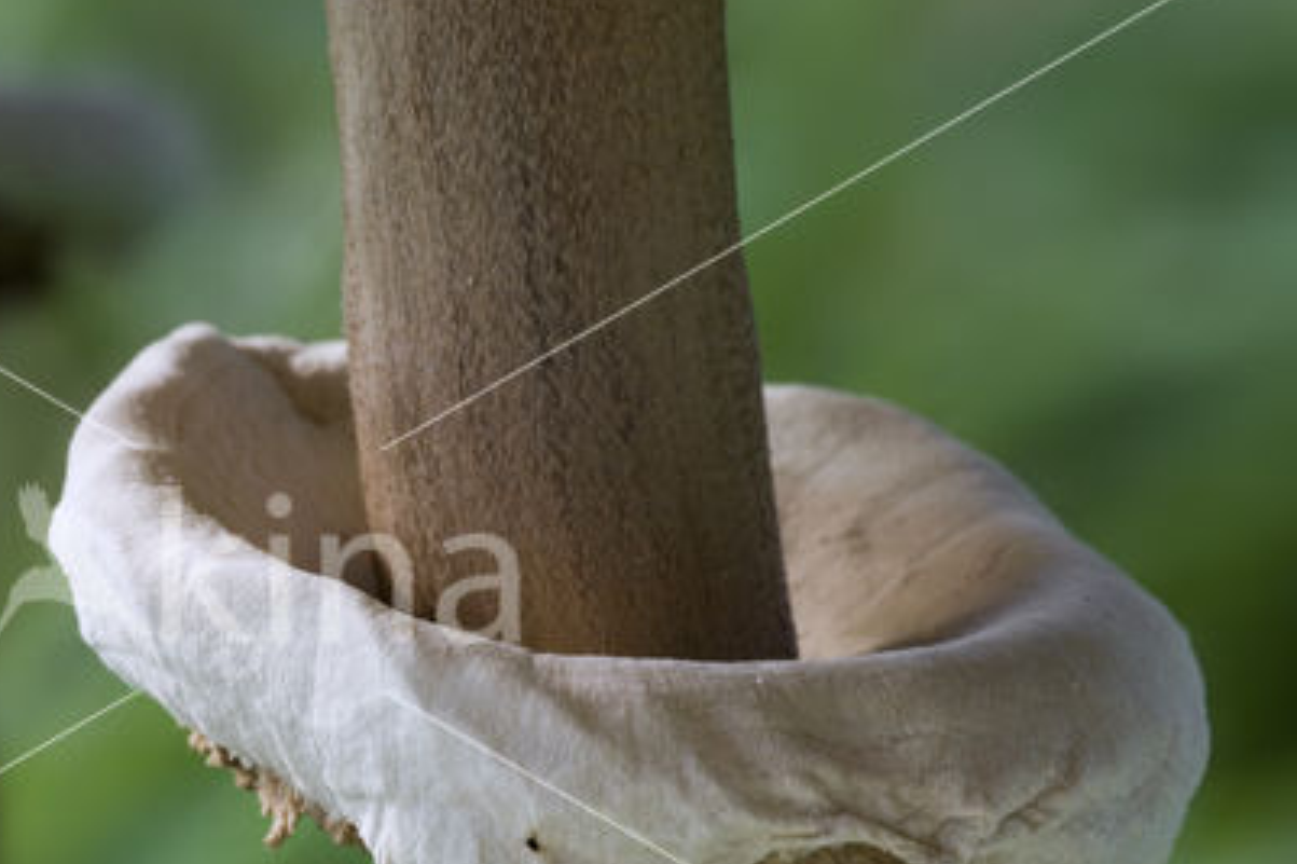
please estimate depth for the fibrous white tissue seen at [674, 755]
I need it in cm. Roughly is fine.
13 centimetres

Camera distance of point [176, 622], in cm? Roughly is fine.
13 centimetres

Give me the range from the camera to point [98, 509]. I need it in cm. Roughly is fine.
14 centimetres

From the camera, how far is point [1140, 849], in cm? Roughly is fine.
14 centimetres

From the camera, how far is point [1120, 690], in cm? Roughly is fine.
13 centimetres

